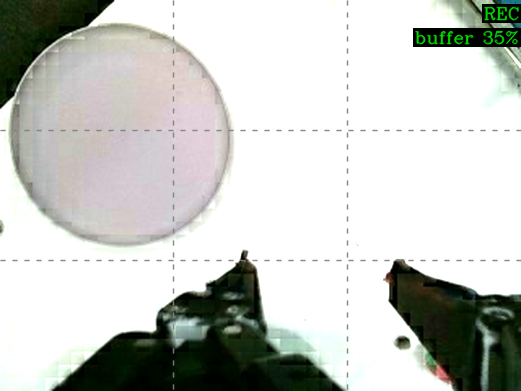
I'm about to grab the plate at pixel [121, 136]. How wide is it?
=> My estimate is 23.6 cm.
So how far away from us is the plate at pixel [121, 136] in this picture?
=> Roughly 54.1 cm.
